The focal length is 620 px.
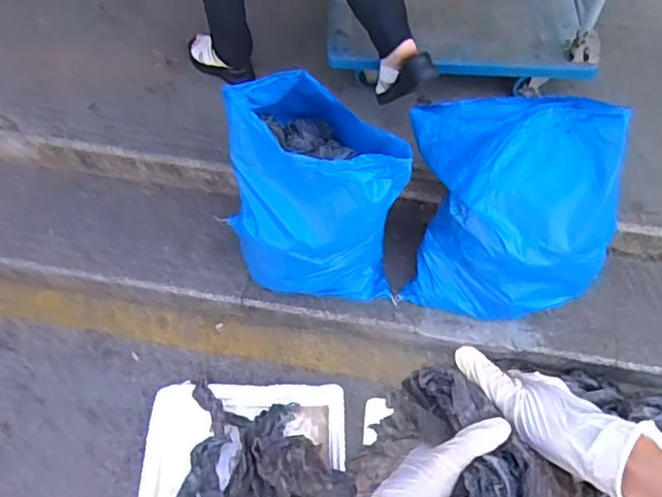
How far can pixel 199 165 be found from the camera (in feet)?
5.312

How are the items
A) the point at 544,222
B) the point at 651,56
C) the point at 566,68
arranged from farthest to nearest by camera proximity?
the point at 651,56 → the point at 566,68 → the point at 544,222

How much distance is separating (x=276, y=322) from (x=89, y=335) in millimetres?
486

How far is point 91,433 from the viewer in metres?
1.477

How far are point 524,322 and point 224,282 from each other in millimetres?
737

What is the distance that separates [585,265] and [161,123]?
110.1cm

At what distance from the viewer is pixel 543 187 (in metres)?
1.216

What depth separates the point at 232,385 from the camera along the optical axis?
1.492 meters

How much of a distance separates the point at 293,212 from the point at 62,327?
2.624 feet

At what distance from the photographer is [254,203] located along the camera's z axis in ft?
4.131

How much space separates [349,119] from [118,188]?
0.821 meters

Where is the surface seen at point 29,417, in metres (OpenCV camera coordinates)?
(-0.734, 0.410, 1.505)

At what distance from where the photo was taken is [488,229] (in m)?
1.250

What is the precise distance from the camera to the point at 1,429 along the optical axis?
1.483m

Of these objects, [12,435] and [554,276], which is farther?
[12,435]

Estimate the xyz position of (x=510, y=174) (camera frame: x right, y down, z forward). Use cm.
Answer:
(35.5, -14.6, 122.1)

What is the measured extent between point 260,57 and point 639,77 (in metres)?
1.069

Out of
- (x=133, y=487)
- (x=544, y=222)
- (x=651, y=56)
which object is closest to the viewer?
(x=544, y=222)

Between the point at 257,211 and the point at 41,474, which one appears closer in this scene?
the point at 257,211

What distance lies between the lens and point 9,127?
1664 millimetres

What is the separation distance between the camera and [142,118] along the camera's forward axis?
1647 millimetres

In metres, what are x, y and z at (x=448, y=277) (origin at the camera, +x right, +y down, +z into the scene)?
(0.273, 0.069, 1.443)

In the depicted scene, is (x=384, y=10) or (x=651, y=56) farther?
(x=651, y=56)
